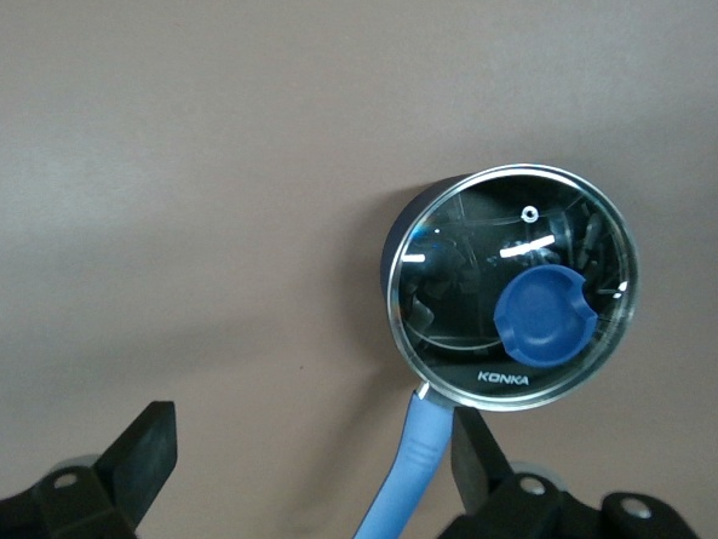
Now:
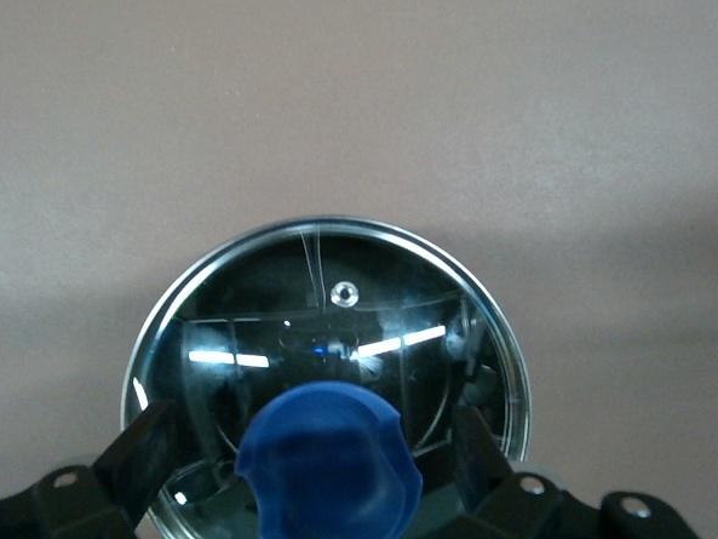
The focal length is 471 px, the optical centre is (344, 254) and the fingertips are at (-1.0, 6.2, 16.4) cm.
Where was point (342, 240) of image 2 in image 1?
[516, 177]
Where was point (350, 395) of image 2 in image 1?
[555, 270]
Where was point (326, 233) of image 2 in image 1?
[508, 175]
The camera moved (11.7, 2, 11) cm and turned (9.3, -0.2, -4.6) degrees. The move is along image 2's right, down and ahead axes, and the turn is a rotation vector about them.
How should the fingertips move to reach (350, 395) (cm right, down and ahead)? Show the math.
In image 1: (555, 270)
Lens distortion: small
Corrected for the turn = (555, 270) rotated by (-9.3, 0.2, 4.6) degrees = (557, 365)
Disparity in x = 557 - 350 = 207 px
Pixels from centre = 557 - 344 = 213 px
Depth = (focal length * move right - pixels from centre * move ahead) / disparity = (471 * 11.7 - 213 * 11) / 207 = (5510.7 - 2343) / 207 = 3167.7 / 207 = 15.3 cm
Right of the camera = (x - centre x) * depth / focal length = (350 - 344) * 15.3 / 471 = 0.2 cm
Down from the camera = (y - centre y) * depth / focal length = (395 - 254) * 15.3 / 471 = 4.6 cm
From the fingertips = (right, down, depth) - fingertips = (0.2, 4.6, 15.3) - (-1.0, 6.2, 16.4) = (1.2, -1.6, -1.1) cm
Between the fingers? maybe
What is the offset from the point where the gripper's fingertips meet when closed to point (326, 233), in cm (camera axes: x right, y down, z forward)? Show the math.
In image 1: (508, 175)
Lens distortion: small
Corrected for the turn = (508, 175) rotated by (-9.3, 0.2, 4.6) degrees = (511, 265)
Disparity in x = 511 - 326 = 185 px
Pixels from centre = 511 - 344 = 167 px
Depth = (focal length * move right - pixels from centre * move ahead) / disparity = (471 * 11.7 - 167 * 11) / 185 = (5510.7 - 1837) / 185 = 3673.7 / 185 = 19.9 cm
Right of the camera = (x - centre x) * depth / focal length = (326 - 344) * 19.9 / 471 = -0.8 cm
Down from the camera = (y - centre y) * depth / focal length = (233 - 254) * 19.9 / 471 = -0.9 cm
From the fingertips = (right, down, depth) - fingertips = (-0.8, -0.9, 19.9) - (-1.0, 6.2, 16.4) = (0.2, -7.1, 3.5) cm
Between the fingers? no
